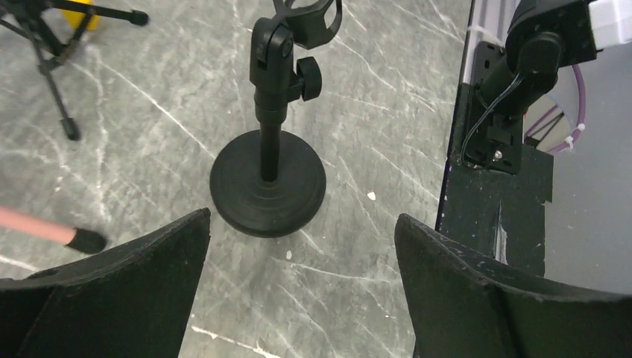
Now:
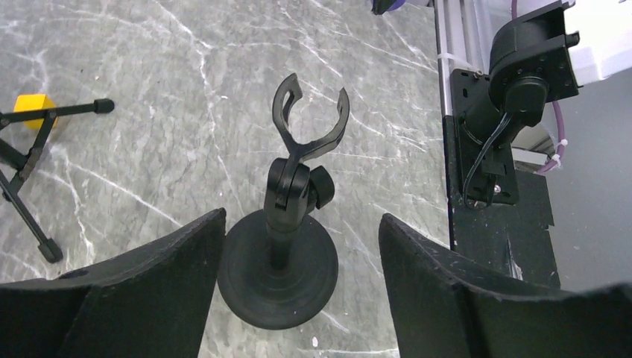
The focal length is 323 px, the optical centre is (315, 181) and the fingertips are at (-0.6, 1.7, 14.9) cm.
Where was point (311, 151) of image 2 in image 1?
[297, 16]
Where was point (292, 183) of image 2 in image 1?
[272, 38]
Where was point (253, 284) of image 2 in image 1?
[241, 189]
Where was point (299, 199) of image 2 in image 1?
[279, 60]
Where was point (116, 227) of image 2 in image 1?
[130, 122]
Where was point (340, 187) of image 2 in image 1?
[343, 127]
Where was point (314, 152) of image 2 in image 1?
[300, 20]
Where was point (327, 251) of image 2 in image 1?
[317, 177]
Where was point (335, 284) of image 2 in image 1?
[319, 208]
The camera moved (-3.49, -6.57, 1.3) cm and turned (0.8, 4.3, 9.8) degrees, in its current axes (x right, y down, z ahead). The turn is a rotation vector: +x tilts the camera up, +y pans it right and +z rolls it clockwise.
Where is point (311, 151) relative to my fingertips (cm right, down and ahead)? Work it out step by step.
In image 1: (297, 16)
Lens distortion: small
Corrected for the turn = (297, 16) rotated by (-0.8, -4.3, -9.8) degrees = (245, 28)
Parallax in y = 28 - 151 = -123 px
Pixels from centre = 28 - 181 = -153 px
Depth = (focal length * move down - pixels from centre * move ahead) / parallax = (323 * (-6.57) - (-153) * 1.3) / (-123) = (-2122.11 - (-198.9)) / (-123) = -1923.21 / (-123) = 15.6 cm
Right of the camera = (x - centre x) * depth / focal length = (311 - 315) * 15.6 / 323 = -0.2 cm
Down from the camera = (y - centre y) * depth / focal length = (151 - 181) * 15.6 / 323 = -1.4 cm
Offset = (right, down, depth) - fingertips = (-0.2, -1.4, 15.6) - (-0.6, 1.7, 14.9) = (0.4, -3.1, 0.7) cm
Between the fingers? no
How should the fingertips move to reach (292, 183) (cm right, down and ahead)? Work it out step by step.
In image 1: (272, 38)
Lens distortion: small
Corrected for the turn = (272, 38) rotated by (-0.8, -4.3, -9.8) degrees = (224, 53)
Parallax in y = 53 - 183 = -130 px
Pixels from centre = 53 - 181 = -128 px
Depth = (focal length * move down - pixels from centre * move ahead) / parallax = (323 * (-6.57) - (-128) * 1.3) / (-130) = (-2122.11 - (-166.4)) / (-130) = -1955.71 / (-130) = 15.0 cm
Right of the camera = (x - centre x) * depth / focal length = (292 - 315) * 15.0 / 323 = -1.1 cm
Down from the camera = (y - centre y) * depth / focal length = (183 - 181) * 15.0 / 323 = 0.1 cm
Offset = (right, down, depth) - fingertips = (-1.1, 0.1, 15.0) - (-0.6, 1.7, 14.9) = (-0.5, -1.6, 0.1) cm
Between the fingers? maybe
